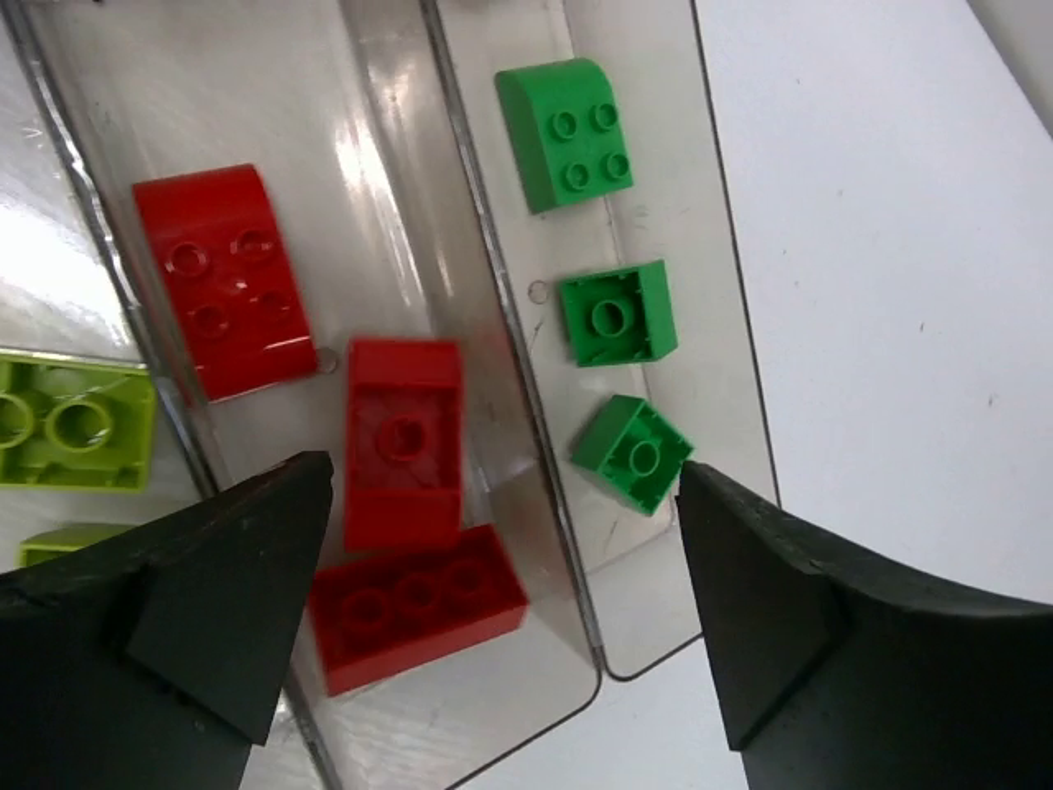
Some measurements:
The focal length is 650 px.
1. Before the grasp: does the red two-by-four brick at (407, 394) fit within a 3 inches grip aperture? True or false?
True.
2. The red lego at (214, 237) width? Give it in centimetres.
Approx. 3.0 centimetres.
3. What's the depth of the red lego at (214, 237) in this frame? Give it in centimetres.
Approx. 16.7 centimetres.
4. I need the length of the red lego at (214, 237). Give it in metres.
Approx. 0.059 metres.
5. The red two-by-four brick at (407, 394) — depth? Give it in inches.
Approx. 7.3 inches.
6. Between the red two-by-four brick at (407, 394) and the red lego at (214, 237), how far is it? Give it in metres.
Approx. 0.065 metres.
